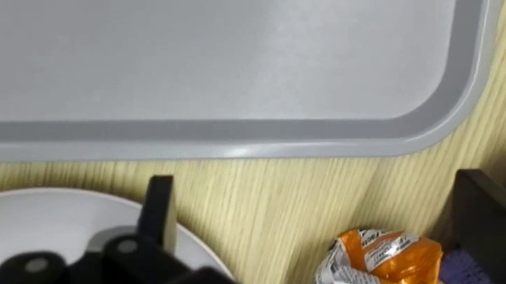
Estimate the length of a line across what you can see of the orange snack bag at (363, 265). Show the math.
Physical span ≈ 7.1 cm
Opposite edges: (319, 265), (439, 267)
Span in pixels = √((439 − 319)² + (267 − 265)²) = 120 px
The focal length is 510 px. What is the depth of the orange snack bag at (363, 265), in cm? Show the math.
Depth = focal length × physical span ÷ span in pixels = 510 × 7.1 ÷ 120 = 30.2 cm
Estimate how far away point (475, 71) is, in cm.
30.9
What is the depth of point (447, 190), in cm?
34.8
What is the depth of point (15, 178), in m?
0.308
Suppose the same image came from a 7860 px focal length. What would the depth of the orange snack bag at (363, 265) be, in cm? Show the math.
Depth = focal length × physical span ÷ span in pixels = 7860 × 7.1 ÷ 120 = 465.1 cm
